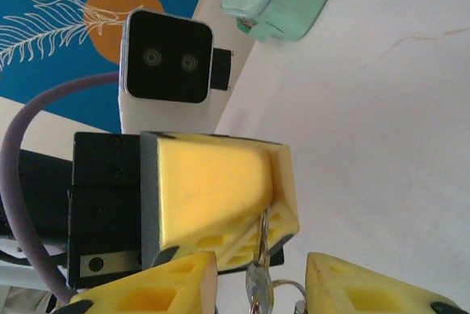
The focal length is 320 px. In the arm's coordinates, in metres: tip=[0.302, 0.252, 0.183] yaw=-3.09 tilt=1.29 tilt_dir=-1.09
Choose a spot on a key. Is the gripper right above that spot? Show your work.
Key: at (258, 283)
Where the gripper would land: right of the picture
Offset right in the picture ≈ -0.008 m
Offset up in the picture ≈ -0.003 m
Picture right, in the arm's axes = (cos(yaw), sin(yaw)) = (cos(-3.09), sin(-3.09)) = (-0.999, -0.052)
Picture up, in the arm's axes = (-sin(yaw), cos(yaw)) = (0.052, -0.999)
Move = offset right × picture right + offset up × picture up = -0.008 × (-0.999, -0.052) + (-0.003) × (0.052, -0.999) = (0.008, 0.003) m
Goal = tip + move = (0.302, 0.252) + (0.008, 0.003) = (0.310, 0.255) m
Length of the move = √(0.008² + 0.003²) = 0.009 m
Lined up (within 0.02 m)? 0.009 < 0.02, so yes
